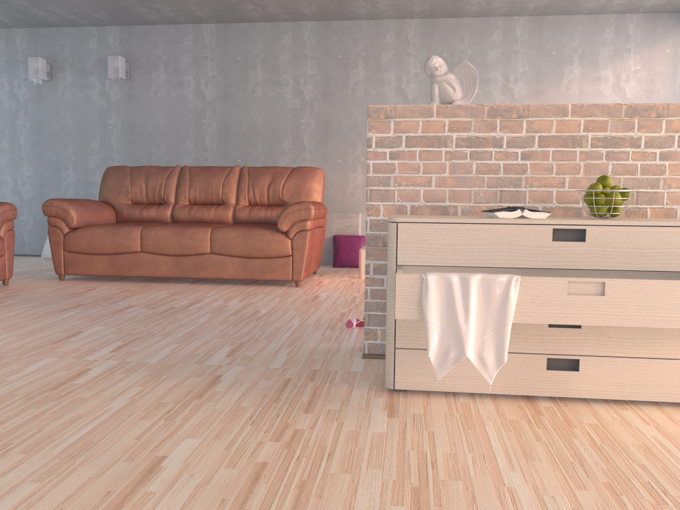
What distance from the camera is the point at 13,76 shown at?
6400 millimetres

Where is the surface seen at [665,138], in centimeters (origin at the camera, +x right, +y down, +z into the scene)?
(127, -45, 229)

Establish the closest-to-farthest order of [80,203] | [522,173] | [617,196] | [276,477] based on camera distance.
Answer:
[276,477]
[617,196]
[522,173]
[80,203]

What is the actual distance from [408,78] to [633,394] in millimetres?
4574

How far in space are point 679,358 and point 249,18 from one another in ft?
17.1

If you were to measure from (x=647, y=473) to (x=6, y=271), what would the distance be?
4.39 meters

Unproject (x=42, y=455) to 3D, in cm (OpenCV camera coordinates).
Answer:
(-77, 52, 153)

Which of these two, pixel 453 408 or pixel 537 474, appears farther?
pixel 453 408

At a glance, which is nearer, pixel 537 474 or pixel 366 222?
pixel 537 474

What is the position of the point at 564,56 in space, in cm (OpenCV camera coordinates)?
(219, -193, 574)

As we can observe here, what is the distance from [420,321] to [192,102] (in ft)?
16.2

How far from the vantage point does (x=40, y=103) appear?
639cm

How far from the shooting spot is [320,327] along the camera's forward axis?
3106mm

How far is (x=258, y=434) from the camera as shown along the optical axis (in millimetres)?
1682

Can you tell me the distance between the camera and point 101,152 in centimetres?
637

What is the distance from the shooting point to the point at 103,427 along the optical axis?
5.66 feet

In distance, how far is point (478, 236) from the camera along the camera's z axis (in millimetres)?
1960

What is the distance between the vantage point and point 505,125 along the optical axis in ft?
7.73

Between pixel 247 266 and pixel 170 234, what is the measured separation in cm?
64

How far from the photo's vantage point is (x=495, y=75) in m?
5.83

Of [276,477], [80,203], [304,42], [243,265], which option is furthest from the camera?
[304,42]

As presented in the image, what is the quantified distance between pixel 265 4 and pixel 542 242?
4.44m

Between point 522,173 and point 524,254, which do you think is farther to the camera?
point 522,173
